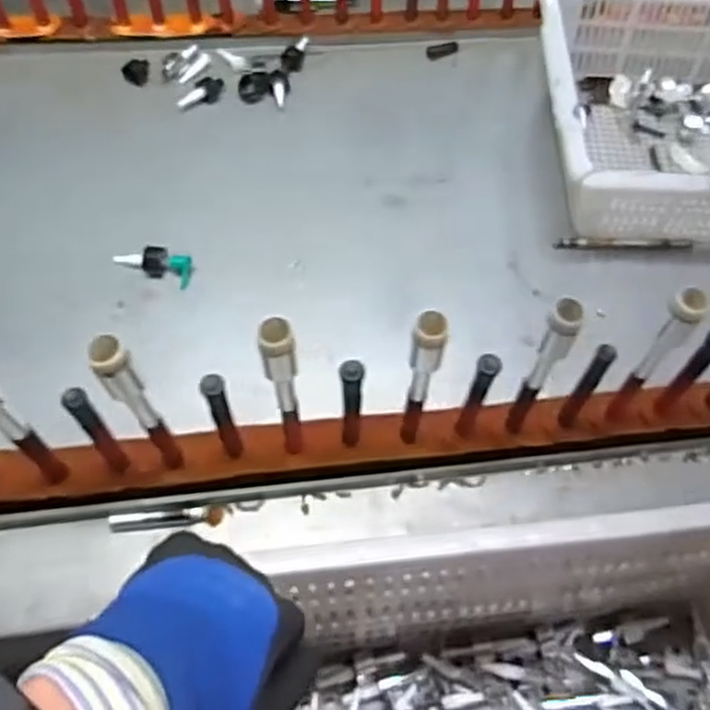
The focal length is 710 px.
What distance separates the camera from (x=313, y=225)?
2.743 feet

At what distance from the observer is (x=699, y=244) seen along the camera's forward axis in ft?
2.717

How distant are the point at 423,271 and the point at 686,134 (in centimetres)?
45.8

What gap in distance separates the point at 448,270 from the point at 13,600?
0.514 meters

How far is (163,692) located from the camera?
1.109 feet

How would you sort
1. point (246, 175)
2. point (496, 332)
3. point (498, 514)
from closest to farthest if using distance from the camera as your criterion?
point (498, 514)
point (496, 332)
point (246, 175)

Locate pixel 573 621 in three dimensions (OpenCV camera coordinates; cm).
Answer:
(23.1, 27.1, 76.9)

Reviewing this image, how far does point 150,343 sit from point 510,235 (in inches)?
16.61

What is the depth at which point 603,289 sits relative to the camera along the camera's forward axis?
80.8 centimetres

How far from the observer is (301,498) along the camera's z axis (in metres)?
0.695

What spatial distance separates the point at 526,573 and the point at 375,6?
30.49 inches

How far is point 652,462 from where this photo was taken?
2.337 ft

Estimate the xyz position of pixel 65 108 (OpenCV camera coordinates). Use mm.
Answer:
(-375, -327, 922)

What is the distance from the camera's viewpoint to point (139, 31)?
3.220 ft

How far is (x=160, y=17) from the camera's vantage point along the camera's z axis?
0.973 m

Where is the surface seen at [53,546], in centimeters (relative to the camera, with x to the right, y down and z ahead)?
(-26.2, 16.1, 68.0)

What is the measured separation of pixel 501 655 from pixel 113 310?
542 millimetres

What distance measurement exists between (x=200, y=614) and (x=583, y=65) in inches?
35.35

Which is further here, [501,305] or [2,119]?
[2,119]

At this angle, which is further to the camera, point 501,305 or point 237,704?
point 501,305

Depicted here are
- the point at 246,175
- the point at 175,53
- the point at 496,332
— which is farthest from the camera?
the point at 175,53

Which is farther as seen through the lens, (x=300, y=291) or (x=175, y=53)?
(x=175, y=53)

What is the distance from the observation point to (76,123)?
0.910m
